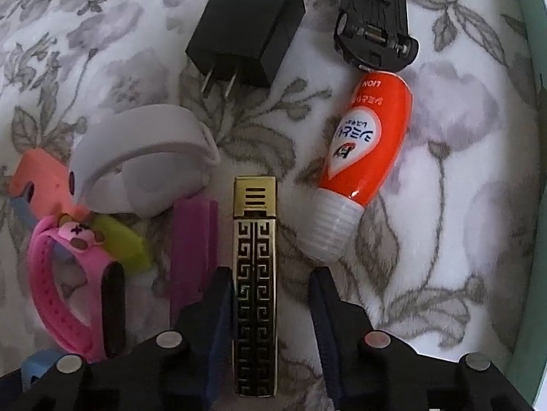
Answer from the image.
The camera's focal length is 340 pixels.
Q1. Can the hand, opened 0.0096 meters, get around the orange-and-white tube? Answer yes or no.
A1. no

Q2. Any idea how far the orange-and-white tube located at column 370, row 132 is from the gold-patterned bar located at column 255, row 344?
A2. ~0.087 meters

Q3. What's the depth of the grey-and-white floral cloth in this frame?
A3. ~0.206 meters

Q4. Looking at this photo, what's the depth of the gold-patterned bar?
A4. ~0.115 meters

